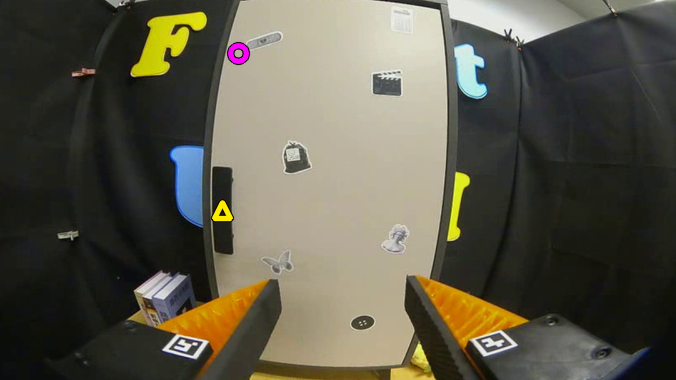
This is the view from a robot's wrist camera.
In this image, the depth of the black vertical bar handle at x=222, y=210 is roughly 37.1 centimeters.
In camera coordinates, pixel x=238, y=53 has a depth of 34.4 centimeters.
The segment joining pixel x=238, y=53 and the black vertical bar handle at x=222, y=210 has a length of 27.0 centimeters.
